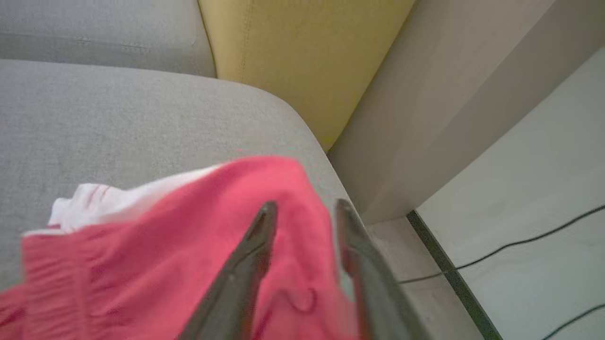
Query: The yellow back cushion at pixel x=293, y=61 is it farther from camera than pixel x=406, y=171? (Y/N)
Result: N
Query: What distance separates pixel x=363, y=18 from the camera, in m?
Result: It's about 0.378m away.
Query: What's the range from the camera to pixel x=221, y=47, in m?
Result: I'd estimate 0.416m.
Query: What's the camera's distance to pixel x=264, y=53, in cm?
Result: About 37.9cm from the camera.
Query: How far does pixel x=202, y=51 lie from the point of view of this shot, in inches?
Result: Pixel x=202, y=51 sits about 16.8in away.
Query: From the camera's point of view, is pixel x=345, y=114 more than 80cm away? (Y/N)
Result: N
